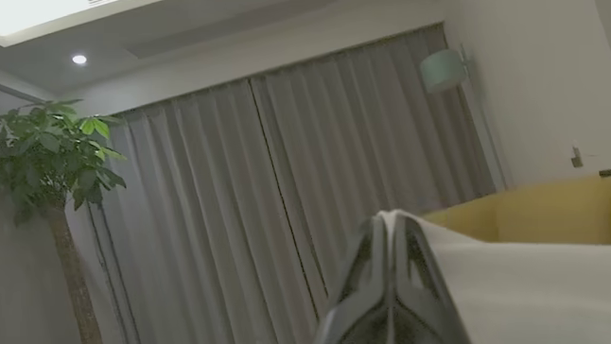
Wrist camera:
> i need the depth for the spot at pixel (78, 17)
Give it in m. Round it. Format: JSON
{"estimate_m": 2.86}
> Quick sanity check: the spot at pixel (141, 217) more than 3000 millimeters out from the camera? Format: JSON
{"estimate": true}
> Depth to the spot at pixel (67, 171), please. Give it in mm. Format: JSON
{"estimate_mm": 2911}
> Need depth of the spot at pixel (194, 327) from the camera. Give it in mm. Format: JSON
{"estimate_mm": 3474}
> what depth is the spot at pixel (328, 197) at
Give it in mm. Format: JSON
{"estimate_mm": 3467}
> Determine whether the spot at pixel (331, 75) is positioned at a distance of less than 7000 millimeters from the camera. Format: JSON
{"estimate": true}
